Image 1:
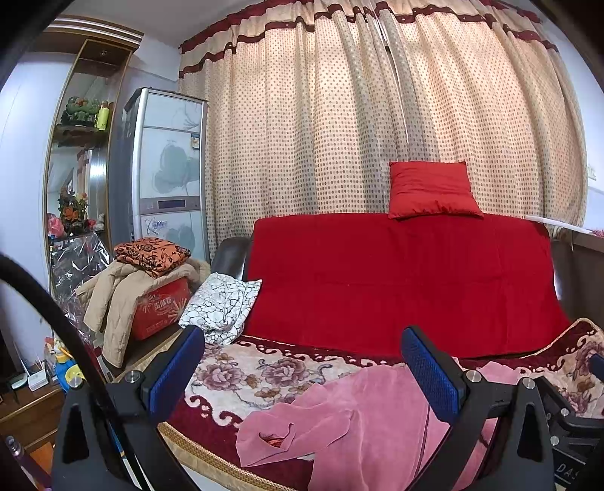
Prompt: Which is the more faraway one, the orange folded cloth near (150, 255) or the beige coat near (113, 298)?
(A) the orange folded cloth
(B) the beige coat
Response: (A) the orange folded cloth

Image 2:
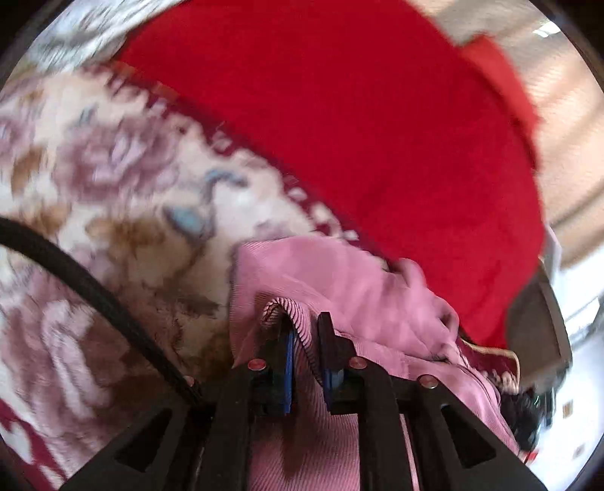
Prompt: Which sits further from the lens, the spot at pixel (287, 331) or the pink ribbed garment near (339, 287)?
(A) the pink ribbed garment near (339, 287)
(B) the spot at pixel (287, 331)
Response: (A) the pink ribbed garment near (339, 287)

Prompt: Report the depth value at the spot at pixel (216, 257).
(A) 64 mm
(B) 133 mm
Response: (B) 133 mm

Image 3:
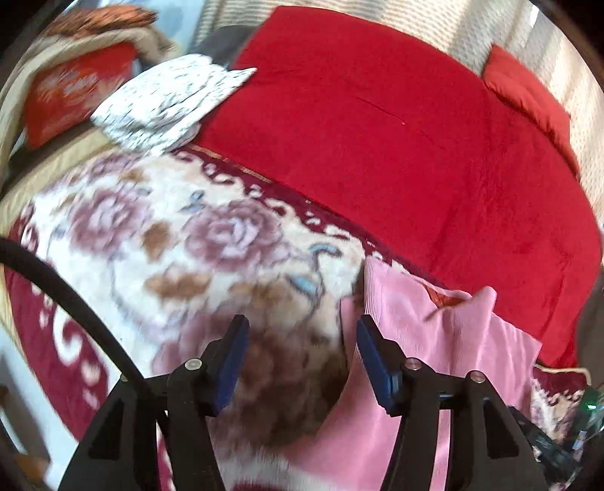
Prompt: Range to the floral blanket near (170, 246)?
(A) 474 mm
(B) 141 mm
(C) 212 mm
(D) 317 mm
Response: (C) 212 mm

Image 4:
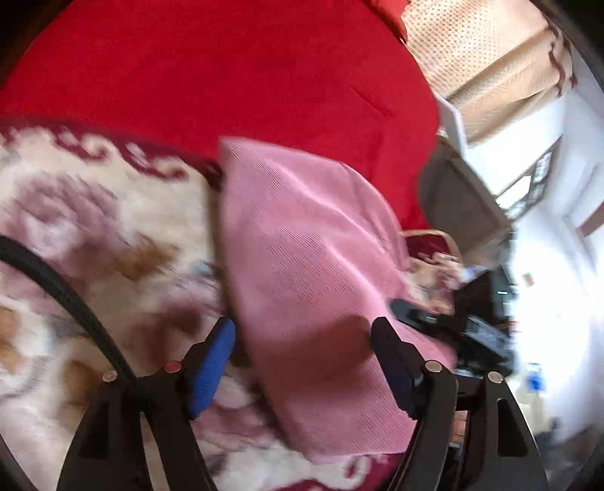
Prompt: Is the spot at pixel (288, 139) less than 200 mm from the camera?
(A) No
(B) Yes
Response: (A) No

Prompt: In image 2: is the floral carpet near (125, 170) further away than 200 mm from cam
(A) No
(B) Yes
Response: (A) No

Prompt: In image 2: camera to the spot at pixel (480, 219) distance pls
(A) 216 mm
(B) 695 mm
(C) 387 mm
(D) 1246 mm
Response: (C) 387 mm

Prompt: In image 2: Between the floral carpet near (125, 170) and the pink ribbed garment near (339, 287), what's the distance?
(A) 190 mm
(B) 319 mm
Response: (A) 190 mm

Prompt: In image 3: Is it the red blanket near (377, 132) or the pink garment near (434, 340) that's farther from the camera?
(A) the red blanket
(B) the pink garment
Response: (A) the red blanket

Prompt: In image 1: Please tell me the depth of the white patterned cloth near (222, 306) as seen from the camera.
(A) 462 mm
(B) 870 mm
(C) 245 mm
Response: (B) 870 mm

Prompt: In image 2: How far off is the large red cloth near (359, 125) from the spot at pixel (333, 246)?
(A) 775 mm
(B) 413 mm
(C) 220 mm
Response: (C) 220 mm

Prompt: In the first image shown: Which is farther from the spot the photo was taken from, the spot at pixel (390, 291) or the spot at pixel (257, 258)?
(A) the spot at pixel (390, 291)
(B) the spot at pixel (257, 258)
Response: (B) the spot at pixel (257, 258)

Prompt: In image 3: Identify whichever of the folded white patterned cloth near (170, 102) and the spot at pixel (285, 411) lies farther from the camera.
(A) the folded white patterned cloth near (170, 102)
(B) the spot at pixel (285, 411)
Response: (A) the folded white patterned cloth near (170, 102)

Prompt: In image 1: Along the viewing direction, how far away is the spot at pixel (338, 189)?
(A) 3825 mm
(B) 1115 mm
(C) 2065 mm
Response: (B) 1115 mm

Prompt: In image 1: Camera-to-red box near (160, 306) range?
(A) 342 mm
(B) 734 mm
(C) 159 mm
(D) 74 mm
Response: (B) 734 mm

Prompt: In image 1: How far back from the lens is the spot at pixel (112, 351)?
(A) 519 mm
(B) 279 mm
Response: (A) 519 mm

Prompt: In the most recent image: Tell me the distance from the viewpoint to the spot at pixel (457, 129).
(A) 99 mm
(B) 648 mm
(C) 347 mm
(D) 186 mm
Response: (B) 648 mm

